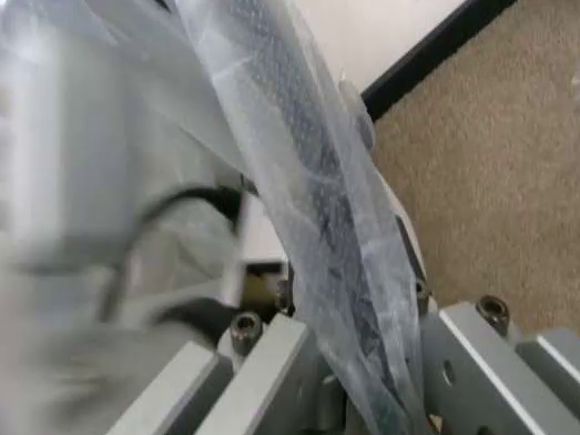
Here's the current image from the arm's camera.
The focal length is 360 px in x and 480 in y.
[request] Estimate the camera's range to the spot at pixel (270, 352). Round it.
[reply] 0.08 m.
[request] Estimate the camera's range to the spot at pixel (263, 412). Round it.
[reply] 0.06 m.
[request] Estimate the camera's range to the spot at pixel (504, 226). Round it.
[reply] 0.43 m.
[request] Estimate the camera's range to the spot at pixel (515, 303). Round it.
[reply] 0.40 m.
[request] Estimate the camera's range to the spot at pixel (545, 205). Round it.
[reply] 0.41 m.
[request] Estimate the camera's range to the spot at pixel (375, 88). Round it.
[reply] 0.53 m.
